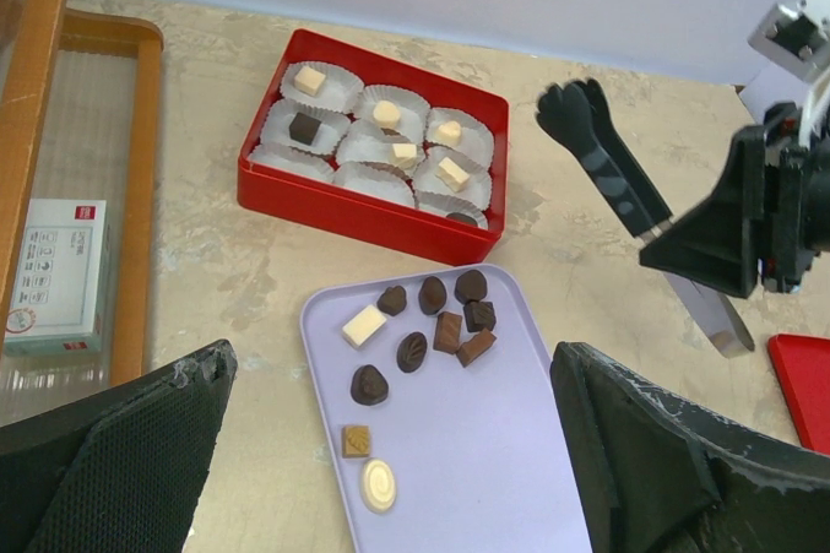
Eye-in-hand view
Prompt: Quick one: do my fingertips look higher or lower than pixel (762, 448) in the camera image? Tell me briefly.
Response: The fingertips are higher in the camera image.

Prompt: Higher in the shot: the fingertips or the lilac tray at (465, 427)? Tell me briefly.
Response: In the shot, the fingertips appear higher than the lilac tray at (465, 427).

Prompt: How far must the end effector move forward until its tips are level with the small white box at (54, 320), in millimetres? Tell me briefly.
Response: About 122 mm, forward only.

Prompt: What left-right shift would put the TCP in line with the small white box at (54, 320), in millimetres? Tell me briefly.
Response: Best guess: 240 mm left.

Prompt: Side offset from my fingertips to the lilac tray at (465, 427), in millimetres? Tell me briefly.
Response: Approximately 36 mm right.

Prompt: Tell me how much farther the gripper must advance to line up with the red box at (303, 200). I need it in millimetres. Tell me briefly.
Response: Estimated 279 mm.

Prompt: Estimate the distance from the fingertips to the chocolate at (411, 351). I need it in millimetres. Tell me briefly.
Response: Approximately 309 mm.

